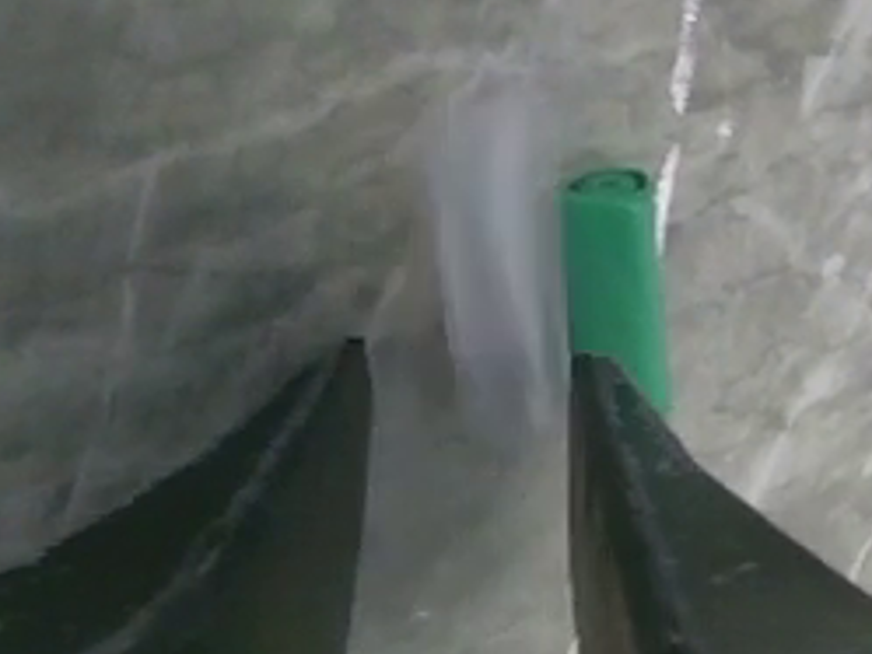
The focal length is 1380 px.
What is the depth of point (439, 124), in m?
0.151
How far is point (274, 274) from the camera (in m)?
0.145
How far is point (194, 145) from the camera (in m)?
0.136
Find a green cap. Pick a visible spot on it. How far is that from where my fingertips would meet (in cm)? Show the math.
Where the fingertips would meet: pixel (465, 381), depth: about 14.9 cm
Green cap: pixel (614, 281), depth: about 16.2 cm
Ahead = object depth - fingertip depth = 16.2 - 14.9 = 1.3 cm
Right of the fingertips: about 1.7 cm
Down from the fingertips: about -1.0 cm
Straight-line distance = sqrt(ahead^2 + right^2 + down^2) = sqrt(1.3^2 + 1.7^2 + (-1.0)^2) = 2.4 cm
